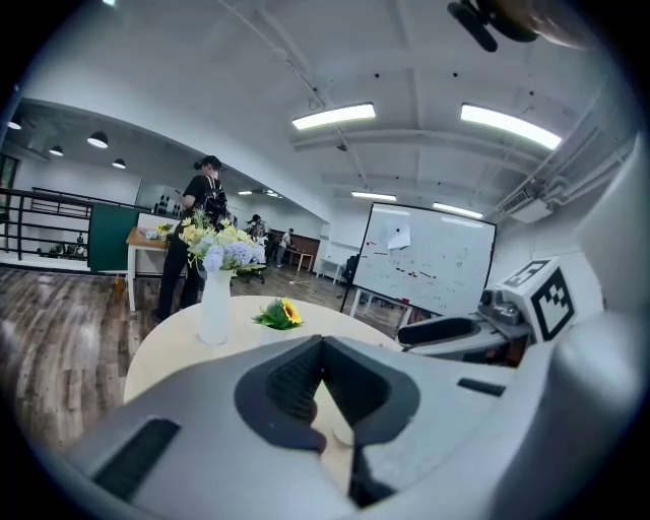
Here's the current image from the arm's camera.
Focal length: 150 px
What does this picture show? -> A wide-angle view past a robotic gripper shows a round table with a vase of flowers and a sunflower on it, in a large room with a wooden floor, a whiteboard and people in the background.
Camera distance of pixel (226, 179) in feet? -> Approximately 12.8 feet
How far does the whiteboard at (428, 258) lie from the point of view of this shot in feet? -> Approximately 3.9 feet
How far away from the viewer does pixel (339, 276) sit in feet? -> Approximately 16.5 feet
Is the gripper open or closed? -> The gripper is partly open, with a gap between its dark fingers.
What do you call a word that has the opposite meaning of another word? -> An antonym
